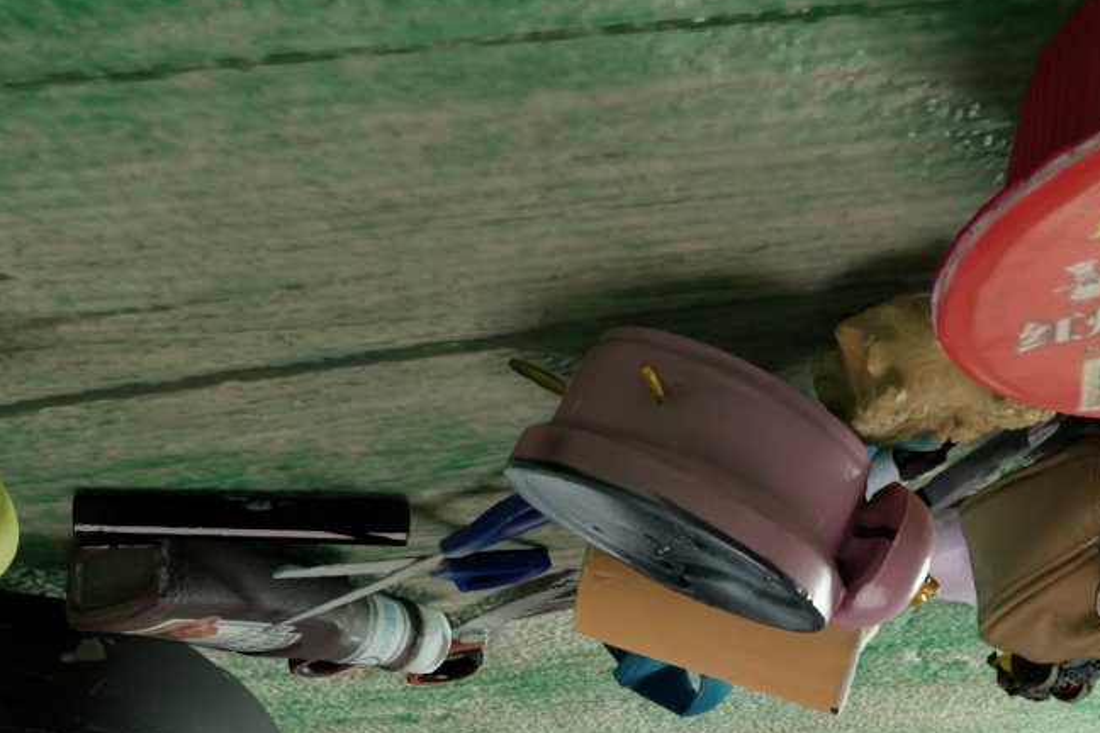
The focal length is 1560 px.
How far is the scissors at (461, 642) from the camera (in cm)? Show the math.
Opposite edges: (293, 675), (578, 578)
Actual span across the line of sight ≈ 16.7 cm
Span in the image = √((578 − 293)² + (675 − 578)²) = 301 px
Depth = focal length × actual span / span in the image = 1560 × 16.7 / 301 = 86.6 cm
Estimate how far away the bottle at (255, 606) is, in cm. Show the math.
Opposite edges: (68, 576), (449, 623)
Actual span across the line of sight ≈ 18.0 cm
Span in the image = √((449 − 68)² + (623 − 576)²) = 384 px
Depth = focal length × actual span / span in the image = 1560 × 18.0 / 384 = 73.1 cm
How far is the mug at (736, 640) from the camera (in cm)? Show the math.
Opposite edges: (577, 592), (854, 672)
Actual span across the line of sight ≈ 12.6 cm
Span in the image = √((854 − 577)² + (672 − 592)²) = 288 px
Depth = focal length × actual span / span in the image = 1560 × 12.6 / 288 = 68.2 cm
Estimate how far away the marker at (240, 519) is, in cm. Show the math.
Opposite edges: (72, 515), (410, 515)
Actual span across the line of sight ≈ 13.8 cm
Span in the image = 410 − 72 = 338 px
Depth = focal length × actual span / span in the image = 1560 × 13.8 / 338 = 63.7 cm
